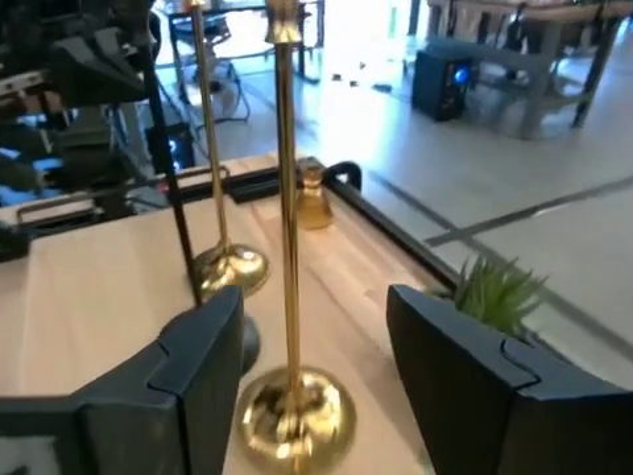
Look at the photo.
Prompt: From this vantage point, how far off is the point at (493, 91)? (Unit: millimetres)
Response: 3485mm

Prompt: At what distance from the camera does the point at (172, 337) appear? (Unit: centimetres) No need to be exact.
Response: 7cm

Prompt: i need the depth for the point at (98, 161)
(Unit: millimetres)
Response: 578mm

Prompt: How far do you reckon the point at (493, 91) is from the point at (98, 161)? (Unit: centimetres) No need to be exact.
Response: 353cm

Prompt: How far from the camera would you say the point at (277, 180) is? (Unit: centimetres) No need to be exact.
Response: 79cm

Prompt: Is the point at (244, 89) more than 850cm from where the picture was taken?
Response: nope

